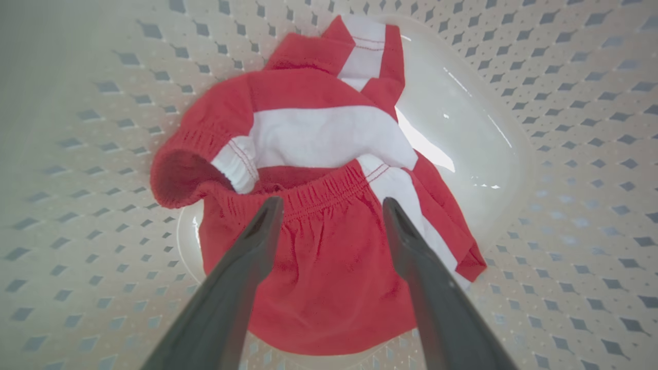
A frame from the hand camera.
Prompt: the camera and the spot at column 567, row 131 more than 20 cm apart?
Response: No

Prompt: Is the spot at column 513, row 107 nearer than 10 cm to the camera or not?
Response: No

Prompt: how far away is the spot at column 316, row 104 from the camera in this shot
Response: About 15.2 cm

